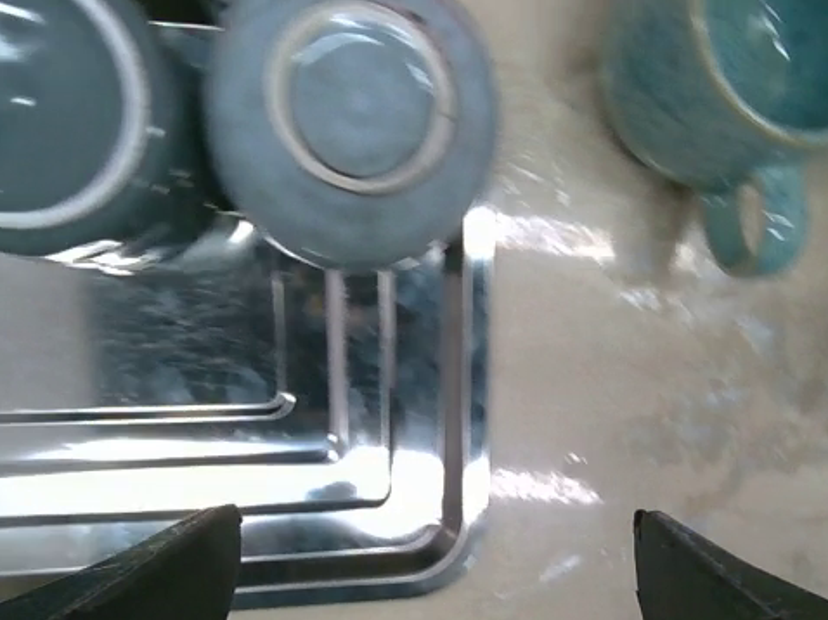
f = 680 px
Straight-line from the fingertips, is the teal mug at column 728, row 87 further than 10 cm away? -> yes
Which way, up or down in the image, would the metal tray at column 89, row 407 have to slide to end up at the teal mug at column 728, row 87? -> up
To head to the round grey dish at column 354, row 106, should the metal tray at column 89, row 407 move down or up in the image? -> up
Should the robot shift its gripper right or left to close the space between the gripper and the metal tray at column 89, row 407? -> left
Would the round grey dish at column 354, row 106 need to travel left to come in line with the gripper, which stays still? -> no
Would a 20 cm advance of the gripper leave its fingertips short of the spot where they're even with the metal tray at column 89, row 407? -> no
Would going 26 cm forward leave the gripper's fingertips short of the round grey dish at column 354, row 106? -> no
